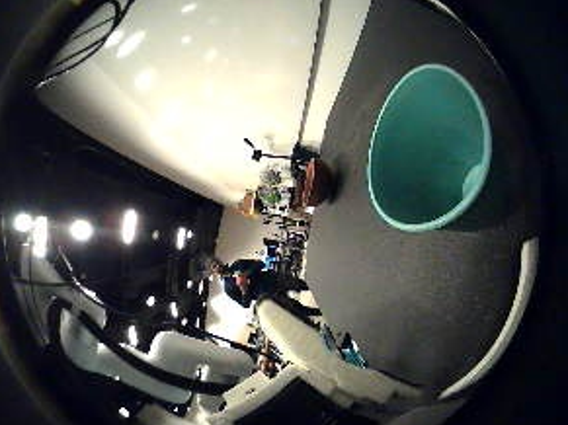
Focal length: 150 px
Query: In this picture, how far from the camera is point 340,162? Tell me briefly.
Result: Approximately 0.49 m.
Query: Tell me how far into the scene point 139,193 sits, measured from the camera. Tell me briefly.
Result: About 2.32 m from the camera.
Query: What's the camera depth reading for point 149,244? Tell me briefly.
Result: 2.74 m.
Query: For this image, determine the depth of point 315,133. Tell me briefly.
Result: Its depth is about 1.03 m.
Query: How far is point 209,234 from point 139,193? Tell me briefly.
Result: Best guess: 3.70 m.
Query: what is distance of point 293,238 to the camera
Tell me briefly.
Result: 5.36 m or so.
Query: dist point 293,238 to point 149,244? Tell me briefly.
Result: The distance is about 4.50 m.
Query: I want to know how far point 205,322 is from the camera. Tell me briefly.
Result: Point 205,322 sits about 5.38 m away.
